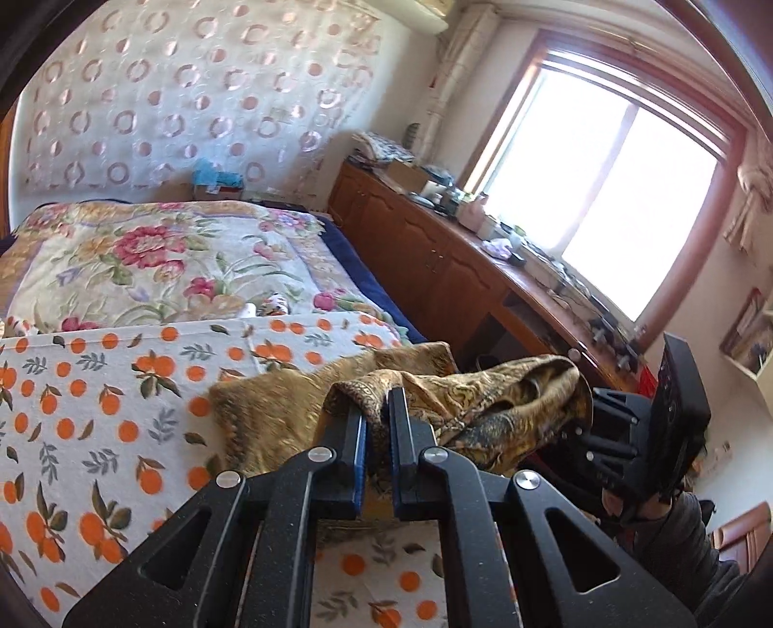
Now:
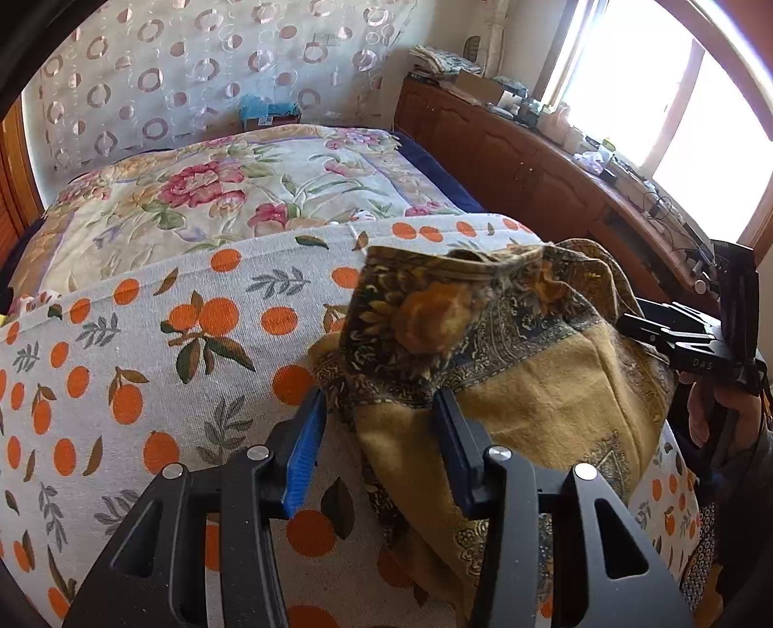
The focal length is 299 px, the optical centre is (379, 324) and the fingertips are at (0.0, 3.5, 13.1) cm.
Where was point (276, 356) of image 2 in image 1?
[192, 391]
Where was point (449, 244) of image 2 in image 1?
[307, 336]
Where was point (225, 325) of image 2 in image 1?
[167, 371]
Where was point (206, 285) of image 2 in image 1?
[158, 347]
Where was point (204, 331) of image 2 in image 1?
[156, 373]
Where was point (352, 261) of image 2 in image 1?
[240, 344]
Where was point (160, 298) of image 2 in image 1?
[131, 350]
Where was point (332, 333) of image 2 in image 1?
[222, 382]
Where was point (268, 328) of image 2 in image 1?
[189, 376]
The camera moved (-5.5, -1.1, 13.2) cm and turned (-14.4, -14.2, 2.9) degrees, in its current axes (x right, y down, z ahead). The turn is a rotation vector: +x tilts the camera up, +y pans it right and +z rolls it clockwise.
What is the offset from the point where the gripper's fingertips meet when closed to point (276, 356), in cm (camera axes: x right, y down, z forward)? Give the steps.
Same point in image 1: (192, 391)
Lens distortion: too large to triangulate
Depth ≈ 13.9 cm
Right of the camera ≈ -5.0 cm
Down from the camera ≈ 1.5 cm
From the fingertips = (right, down, depth) - fingertips = (-5.0, 1.5, 13.9) - (0.0, 3.5, 13.1) = (-5.0, -2.0, 0.8) cm
Between the fingers? maybe
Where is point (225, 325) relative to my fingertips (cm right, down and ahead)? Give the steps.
Same point in image 1: (167, 371)
Lens distortion: too large to triangulate
Depth ≈ 14.1 cm
Right of the camera ≈ -8.0 cm
Down from the camera ≈ 0.0 cm
From the fingertips = (right, down, depth) - fingertips = (-8.0, 0.0, 14.1) - (0.0, 3.5, 13.1) = (-8.0, -3.5, 1.0) cm
Between the fingers? no
